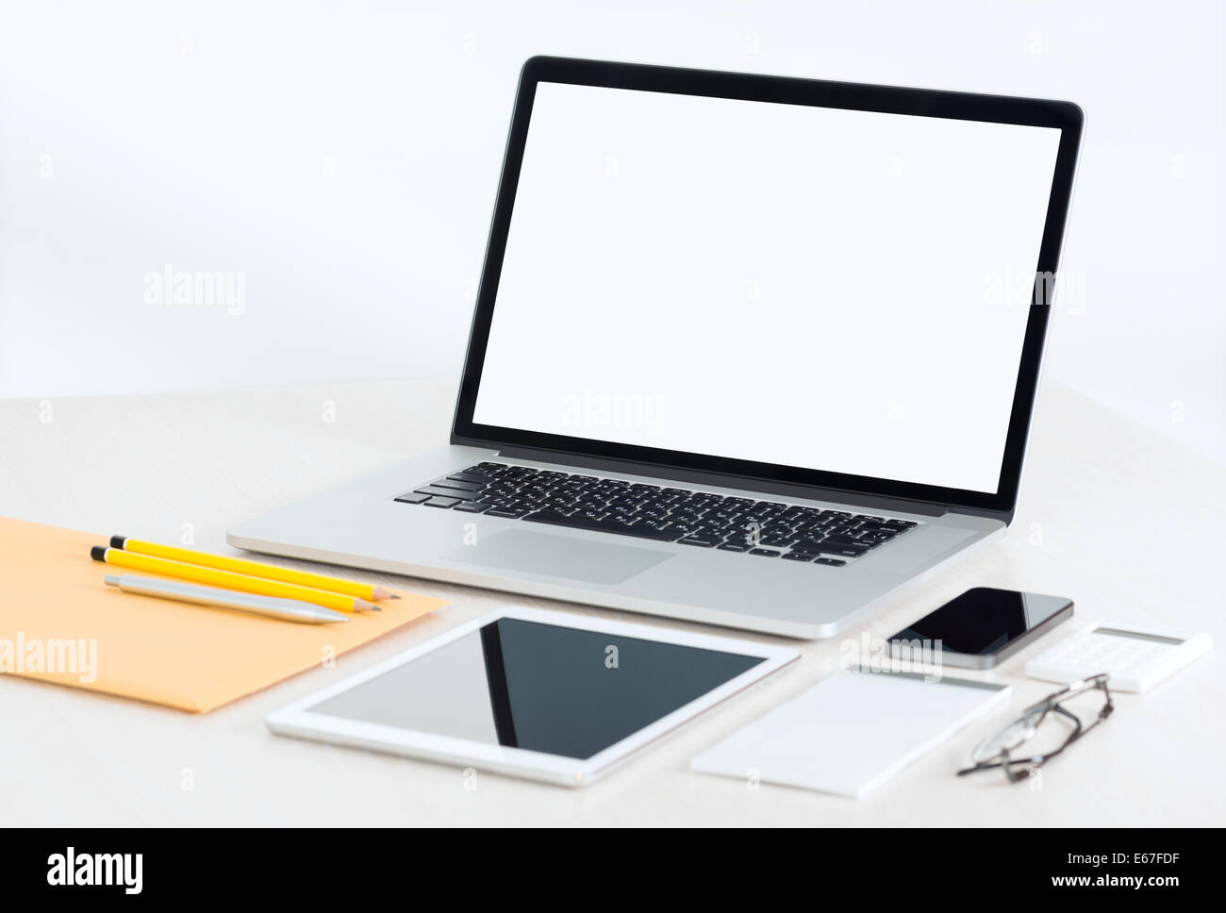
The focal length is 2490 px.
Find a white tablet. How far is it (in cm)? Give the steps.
Position in the image: (532, 692)
Endpoints: (271, 722), (793, 655)
Size in the image = √((793 - 271)² + (722 - 655)²) = 526 px
Physical size ≈ 24.3 cm
Distance = focal length × physical size / size in the image = 2490 × 24.3 / 526 = 115.0 cm
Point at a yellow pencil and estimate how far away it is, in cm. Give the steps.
Position in the image: (250, 568)
Endpoints: (110, 540), (397, 597)
Size in the image = √((397 - 110)² + (597 - 540)²) = 293 px
Physical size ≈ 15.1 cm
Distance = focal length × physical size / size in the image = 2490 × 15.1 / 293 = 128.3 cm
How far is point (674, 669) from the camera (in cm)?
118.3
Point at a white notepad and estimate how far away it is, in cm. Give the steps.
Position in the image: (853, 731)
Endpoints: (690, 768), (1006, 691)
Size in the image = √((1006 - 690)² + (768 - 691)²) = 325 px
Physical size ≈ 14.6 cm
Distance = focal length × physical size / size in the image = 2490 × 14.6 / 325 = 111.9 cm
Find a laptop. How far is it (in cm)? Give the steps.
Position in the image: (731, 352)
Endpoints: (246, 548), (1074, 162)
Size in the image = √((1074 - 246)² + (548 - 162)²) = 914 px
Physical size ≈ 54.2 cm
Distance = focal length × physical size / size in the image = 2490 × 54.2 / 914 = 147.7 cm
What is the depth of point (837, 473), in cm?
145.4
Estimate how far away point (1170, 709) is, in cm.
115.0
